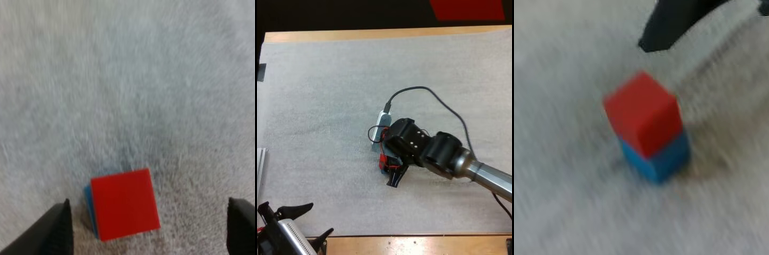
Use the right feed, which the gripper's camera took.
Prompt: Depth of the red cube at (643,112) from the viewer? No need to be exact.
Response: 38 centimeters.

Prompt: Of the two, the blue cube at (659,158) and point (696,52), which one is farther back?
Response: Point (696,52).

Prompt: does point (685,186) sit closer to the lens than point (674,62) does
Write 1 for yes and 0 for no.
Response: 1

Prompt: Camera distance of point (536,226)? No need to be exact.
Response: 45 centimeters.

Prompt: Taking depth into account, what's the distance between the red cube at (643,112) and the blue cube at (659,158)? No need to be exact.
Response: 5 centimeters.

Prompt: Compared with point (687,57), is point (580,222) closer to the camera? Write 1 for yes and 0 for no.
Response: 1

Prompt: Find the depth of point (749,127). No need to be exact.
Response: 47 centimeters.

